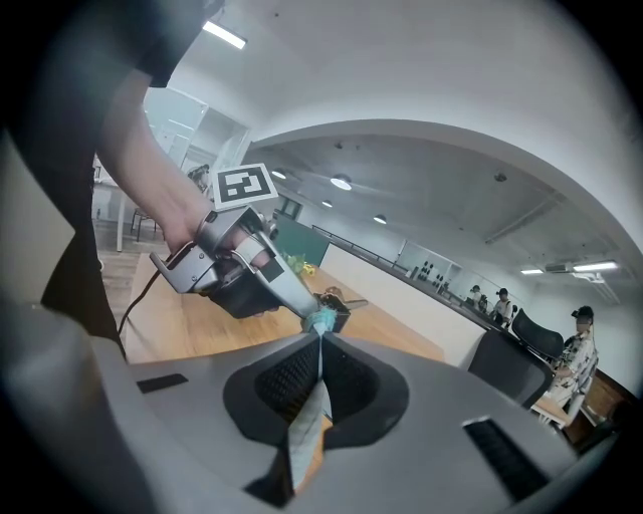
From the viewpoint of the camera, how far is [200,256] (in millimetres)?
127

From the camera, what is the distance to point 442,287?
4640 mm

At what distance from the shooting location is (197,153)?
2.461m

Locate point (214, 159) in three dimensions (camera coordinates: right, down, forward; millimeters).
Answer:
(-2573, -2333, 2790)

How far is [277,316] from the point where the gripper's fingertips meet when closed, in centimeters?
38.5

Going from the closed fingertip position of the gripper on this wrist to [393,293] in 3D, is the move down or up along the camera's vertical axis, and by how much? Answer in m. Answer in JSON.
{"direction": "down", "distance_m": 0.161}

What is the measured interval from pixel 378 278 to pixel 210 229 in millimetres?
898

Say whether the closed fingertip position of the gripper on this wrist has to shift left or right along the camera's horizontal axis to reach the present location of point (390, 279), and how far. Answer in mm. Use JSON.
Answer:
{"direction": "right", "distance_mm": 403}

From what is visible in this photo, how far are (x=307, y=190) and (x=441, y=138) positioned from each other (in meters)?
4.764

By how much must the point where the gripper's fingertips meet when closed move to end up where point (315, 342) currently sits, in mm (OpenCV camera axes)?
(2, 8, -7)

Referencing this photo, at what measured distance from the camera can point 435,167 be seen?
249.6 cm

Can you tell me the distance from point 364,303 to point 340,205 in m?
5.260

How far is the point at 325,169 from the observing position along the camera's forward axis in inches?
174.23

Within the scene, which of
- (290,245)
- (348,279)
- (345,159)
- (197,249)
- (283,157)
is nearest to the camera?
(197,249)

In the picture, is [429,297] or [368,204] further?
[368,204]

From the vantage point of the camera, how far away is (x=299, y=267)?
1.658 feet

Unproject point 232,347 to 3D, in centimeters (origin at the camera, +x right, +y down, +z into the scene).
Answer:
(-19.6, 19.8, 27.3)

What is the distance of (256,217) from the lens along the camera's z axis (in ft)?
0.458

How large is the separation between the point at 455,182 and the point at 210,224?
163.80 inches

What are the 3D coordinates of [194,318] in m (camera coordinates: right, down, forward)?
(-0.306, 0.147, 0.284)

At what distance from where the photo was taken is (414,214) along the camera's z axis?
4444mm

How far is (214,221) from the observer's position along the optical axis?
0.393 feet

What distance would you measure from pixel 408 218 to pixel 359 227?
5.752 feet

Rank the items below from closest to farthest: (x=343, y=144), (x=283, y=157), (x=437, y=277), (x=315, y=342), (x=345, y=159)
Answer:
(x=315, y=342) < (x=343, y=144) < (x=345, y=159) < (x=283, y=157) < (x=437, y=277)

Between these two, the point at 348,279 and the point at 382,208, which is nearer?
the point at 348,279

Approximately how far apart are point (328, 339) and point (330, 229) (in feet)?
18.478

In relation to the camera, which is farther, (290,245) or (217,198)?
(290,245)
